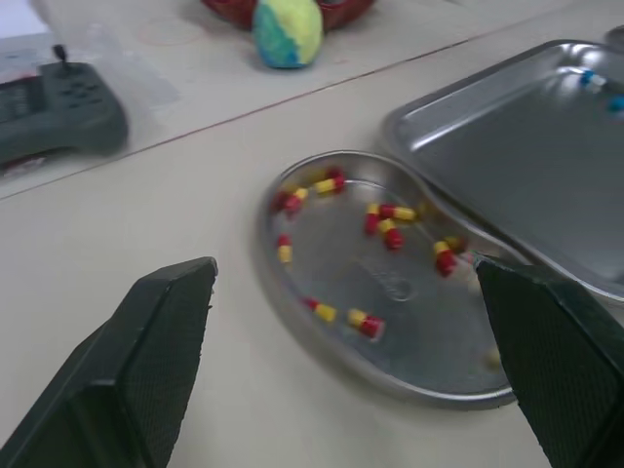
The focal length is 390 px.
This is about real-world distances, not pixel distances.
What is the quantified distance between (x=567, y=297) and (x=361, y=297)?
0.14 meters

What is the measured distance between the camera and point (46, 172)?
0.27 m

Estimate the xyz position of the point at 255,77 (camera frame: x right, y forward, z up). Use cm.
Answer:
(-5.6, 36.9, 15.5)

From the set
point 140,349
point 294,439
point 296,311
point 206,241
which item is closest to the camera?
point 140,349

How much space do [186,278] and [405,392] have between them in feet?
0.37

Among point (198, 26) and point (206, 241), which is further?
point (198, 26)

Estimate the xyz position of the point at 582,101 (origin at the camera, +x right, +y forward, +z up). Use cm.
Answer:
(25.1, 35.4, 12.7)

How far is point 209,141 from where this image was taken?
0.30 m

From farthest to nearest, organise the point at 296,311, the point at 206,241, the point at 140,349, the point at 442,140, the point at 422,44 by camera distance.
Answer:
the point at 422,44 → the point at 442,140 → the point at 206,241 → the point at 296,311 → the point at 140,349

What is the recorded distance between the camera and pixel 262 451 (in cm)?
15.3

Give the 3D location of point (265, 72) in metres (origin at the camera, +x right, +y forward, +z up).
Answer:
(-0.048, 0.376, 0.163)

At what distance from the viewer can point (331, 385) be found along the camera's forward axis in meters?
0.17

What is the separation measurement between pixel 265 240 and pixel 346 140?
0.13m

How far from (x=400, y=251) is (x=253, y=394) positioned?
118 millimetres

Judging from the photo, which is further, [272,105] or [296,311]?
[272,105]

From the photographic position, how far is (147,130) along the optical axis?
12.20 inches

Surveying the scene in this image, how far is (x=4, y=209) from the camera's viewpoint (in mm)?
248

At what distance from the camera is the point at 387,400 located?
168 mm

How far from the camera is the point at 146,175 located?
271mm

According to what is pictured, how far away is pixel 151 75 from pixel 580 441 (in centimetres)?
41.4

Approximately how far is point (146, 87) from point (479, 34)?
1.241 ft

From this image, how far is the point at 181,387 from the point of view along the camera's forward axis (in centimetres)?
7.8

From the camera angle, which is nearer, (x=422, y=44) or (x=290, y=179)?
(x=290, y=179)
